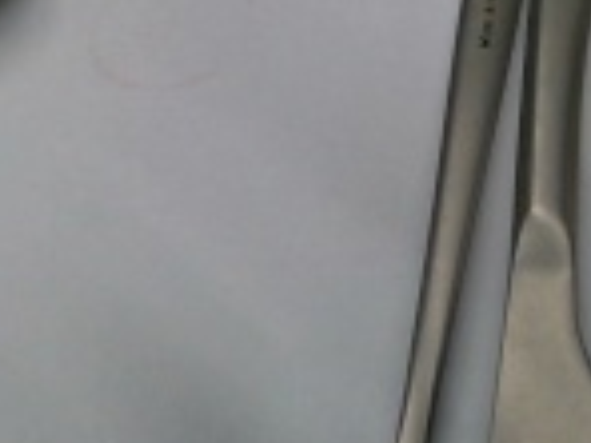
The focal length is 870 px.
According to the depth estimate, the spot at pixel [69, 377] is 16 centimetres from the camera.
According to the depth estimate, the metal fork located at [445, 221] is 16 centimetres from the camera.
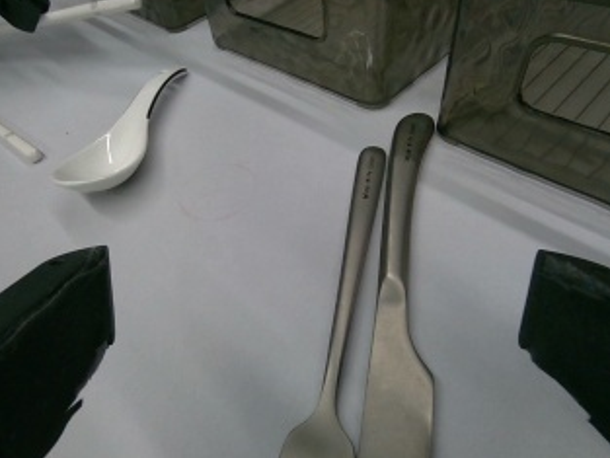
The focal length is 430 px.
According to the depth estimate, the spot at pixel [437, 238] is 18 centimetres from the camera.
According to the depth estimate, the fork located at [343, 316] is 16 centimetres from the camera.
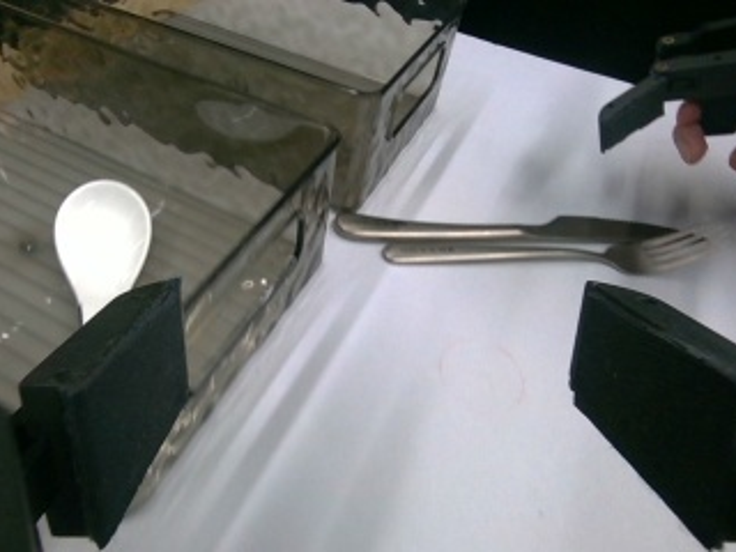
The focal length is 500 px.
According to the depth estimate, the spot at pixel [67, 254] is 22 centimetres from the camera.
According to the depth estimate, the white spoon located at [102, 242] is 23 centimetres from the camera.
